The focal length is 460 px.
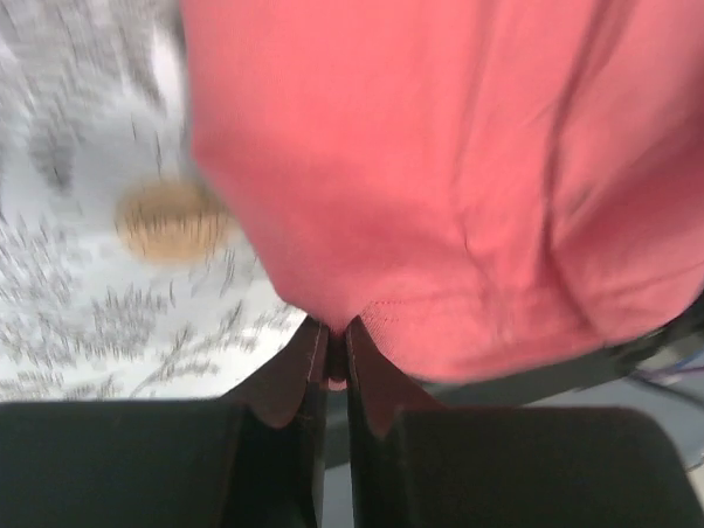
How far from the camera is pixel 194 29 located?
0.430ft

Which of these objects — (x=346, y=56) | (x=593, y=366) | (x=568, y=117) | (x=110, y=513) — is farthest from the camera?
(x=593, y=366)

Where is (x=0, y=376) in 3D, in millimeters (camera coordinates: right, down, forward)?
(-152, 49, 191)

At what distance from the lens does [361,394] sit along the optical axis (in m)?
0.082

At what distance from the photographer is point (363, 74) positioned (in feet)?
0.521

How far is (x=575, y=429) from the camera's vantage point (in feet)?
0.108

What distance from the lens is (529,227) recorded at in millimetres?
218

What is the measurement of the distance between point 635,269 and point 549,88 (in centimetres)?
10.0

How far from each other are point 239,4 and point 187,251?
0.308 feet

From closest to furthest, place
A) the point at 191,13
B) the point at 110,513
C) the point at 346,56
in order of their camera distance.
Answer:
the point at 110,513 → the point at 191,13 → the point at 346,56

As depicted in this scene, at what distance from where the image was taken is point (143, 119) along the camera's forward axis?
14.6 centimetres

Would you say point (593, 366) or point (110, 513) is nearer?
point (110, 513)

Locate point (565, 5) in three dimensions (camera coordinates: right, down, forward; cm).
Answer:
(7.8, -9.4, 16.8)

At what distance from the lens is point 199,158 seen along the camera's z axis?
6.07 inches

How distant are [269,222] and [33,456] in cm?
14.3

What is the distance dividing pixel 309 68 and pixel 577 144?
0.127 metres

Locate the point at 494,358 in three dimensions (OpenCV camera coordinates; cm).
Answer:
(7.1, 4.7, 23.0)

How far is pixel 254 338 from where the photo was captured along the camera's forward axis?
0.228m

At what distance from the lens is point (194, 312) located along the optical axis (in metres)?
0.205

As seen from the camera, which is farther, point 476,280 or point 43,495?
point 476,280

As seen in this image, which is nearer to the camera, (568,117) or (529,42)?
(529,42)

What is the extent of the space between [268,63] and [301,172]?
0.040 m

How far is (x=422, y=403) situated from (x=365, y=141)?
121mm
